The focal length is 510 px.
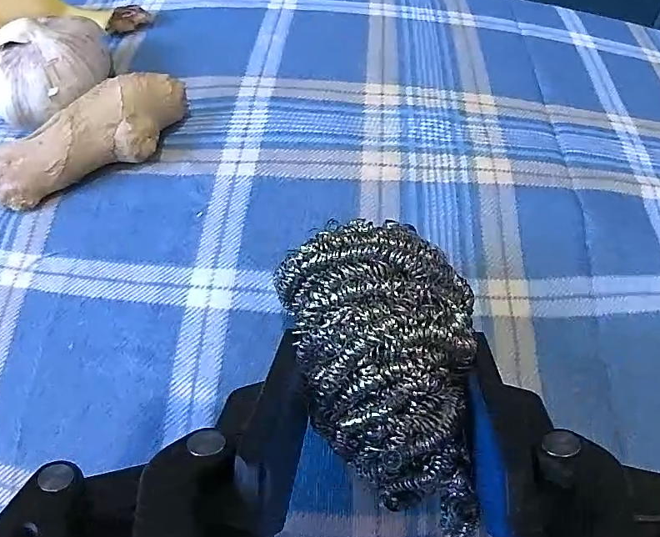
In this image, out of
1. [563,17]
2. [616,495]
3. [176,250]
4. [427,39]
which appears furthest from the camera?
[563,17]

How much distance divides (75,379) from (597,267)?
0.161m

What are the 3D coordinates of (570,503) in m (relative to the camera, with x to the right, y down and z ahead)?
(0.033, 0.035, 0.063)

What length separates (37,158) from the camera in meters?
0.149

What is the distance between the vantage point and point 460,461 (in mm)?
96

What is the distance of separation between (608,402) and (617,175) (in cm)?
9.2

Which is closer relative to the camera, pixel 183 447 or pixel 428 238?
pixel 183 447

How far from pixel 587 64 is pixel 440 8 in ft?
0.259

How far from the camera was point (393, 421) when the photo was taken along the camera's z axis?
0.093 m

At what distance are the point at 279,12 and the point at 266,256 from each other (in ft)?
0.431

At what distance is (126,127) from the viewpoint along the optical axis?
0.156m

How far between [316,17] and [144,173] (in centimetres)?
11.2

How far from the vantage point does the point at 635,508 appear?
0.063 m

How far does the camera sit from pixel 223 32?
20.7 centimetres

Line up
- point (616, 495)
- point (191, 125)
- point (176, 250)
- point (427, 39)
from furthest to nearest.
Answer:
1. point (427, 39)
2. point (191, 125)
3. point (176, 250)
4. point (616, 495)

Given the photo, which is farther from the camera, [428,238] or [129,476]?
[428,238]

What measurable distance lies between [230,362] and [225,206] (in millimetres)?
52

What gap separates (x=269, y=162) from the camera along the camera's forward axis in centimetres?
16.9

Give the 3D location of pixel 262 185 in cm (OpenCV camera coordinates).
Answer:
(-2.2, -2.6, 16.4)

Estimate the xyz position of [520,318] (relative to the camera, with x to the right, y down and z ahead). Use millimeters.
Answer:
(55, 15, 142)

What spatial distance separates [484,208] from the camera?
0.161 meters

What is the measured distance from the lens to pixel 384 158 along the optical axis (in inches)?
6.75

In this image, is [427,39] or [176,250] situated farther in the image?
[427,39]
